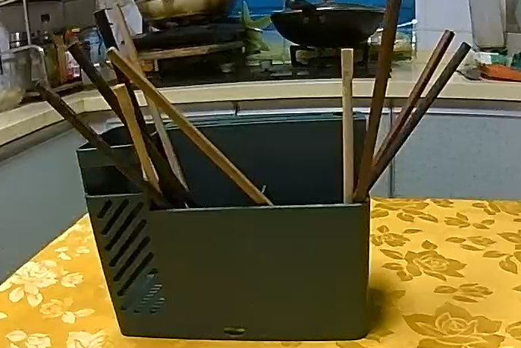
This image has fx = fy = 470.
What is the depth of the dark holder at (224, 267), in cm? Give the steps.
Physical size ≈ 17.2 cm
Edges: (221, 117), (228, 338)
Apparent size = sqrt((228 - 221)^2 + (338 - 117)^2) = 221 px
Distance from the camera = focal length * physical size / apparent size = 470 * 17.2 / 221 = 36.6 cm
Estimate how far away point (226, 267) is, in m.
0.34
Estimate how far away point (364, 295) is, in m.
0.34
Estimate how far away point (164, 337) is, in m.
0.37
